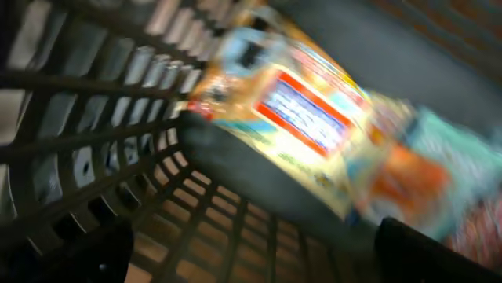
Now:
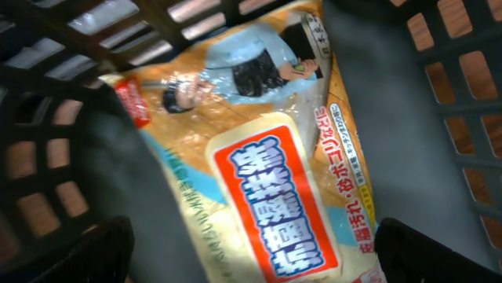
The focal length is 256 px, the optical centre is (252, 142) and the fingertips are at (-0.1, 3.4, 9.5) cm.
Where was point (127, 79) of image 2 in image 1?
[191, 100]
